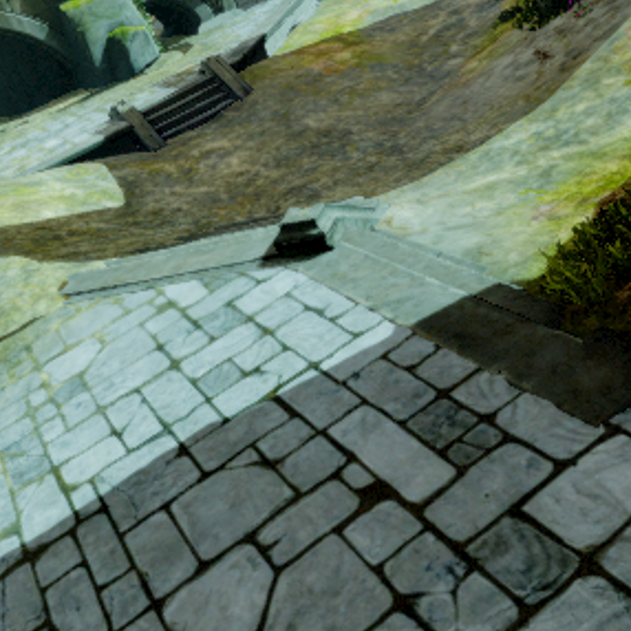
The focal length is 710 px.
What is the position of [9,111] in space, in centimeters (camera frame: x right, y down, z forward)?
(-1229, -820, 2669)

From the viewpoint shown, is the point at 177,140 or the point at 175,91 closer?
the point at 177,140

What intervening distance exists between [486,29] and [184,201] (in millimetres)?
10131

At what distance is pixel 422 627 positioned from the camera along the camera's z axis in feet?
13.9

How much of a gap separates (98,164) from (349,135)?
6645 millimetres

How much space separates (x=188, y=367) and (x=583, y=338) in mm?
3751

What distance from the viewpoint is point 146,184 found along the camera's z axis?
1563cm

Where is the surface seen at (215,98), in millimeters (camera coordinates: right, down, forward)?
(-2883, -6116, 19258)

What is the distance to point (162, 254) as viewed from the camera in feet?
33.7

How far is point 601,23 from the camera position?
12.5m

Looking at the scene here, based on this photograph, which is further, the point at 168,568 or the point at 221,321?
the point at 221,321

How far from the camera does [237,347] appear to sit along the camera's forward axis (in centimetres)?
734

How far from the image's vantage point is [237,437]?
241 inches

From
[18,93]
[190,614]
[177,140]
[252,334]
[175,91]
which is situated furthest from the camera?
[18,93]

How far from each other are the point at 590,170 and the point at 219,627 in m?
7.21

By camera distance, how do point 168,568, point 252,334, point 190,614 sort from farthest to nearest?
point 252,334
point 168,568
point 190,614

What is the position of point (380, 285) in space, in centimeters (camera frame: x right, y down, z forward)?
(63, -33, 742)

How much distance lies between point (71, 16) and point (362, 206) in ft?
63.9

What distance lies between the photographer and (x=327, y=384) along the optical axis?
6354mm

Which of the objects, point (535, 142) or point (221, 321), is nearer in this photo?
point (221, 321)

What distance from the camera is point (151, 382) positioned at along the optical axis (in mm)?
7306

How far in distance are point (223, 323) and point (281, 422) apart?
2.02 m

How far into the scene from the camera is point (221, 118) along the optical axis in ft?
61.4
